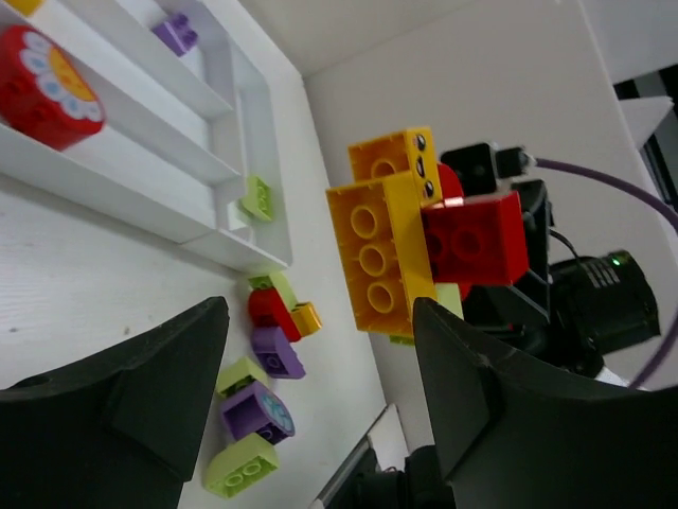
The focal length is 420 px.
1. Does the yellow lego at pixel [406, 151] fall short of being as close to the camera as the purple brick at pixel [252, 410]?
No.
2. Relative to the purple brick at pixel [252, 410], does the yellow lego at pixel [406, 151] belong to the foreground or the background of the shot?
The foreground.
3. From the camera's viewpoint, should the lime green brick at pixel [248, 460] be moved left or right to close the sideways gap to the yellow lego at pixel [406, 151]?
Right.
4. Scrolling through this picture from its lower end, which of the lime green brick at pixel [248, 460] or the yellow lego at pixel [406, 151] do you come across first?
The lime green brick.
